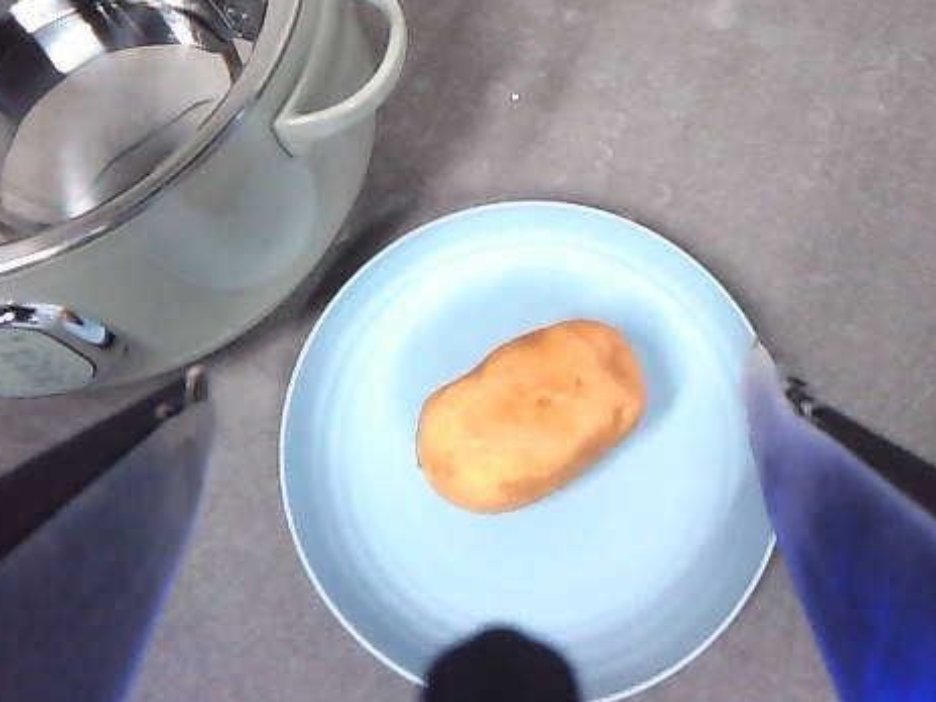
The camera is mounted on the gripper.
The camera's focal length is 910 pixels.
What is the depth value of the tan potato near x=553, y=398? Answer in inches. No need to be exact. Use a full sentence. The tan potato near x=553, y=398 sits 13in from the camera.
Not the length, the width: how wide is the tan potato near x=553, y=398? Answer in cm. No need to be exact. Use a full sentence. Width-wise, the tan potato near x=553, y=398 comes in at 5cm.
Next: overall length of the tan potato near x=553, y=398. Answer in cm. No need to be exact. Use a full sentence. At its longest, the tan potato near x=553, y=398 measures roughly 9cm.
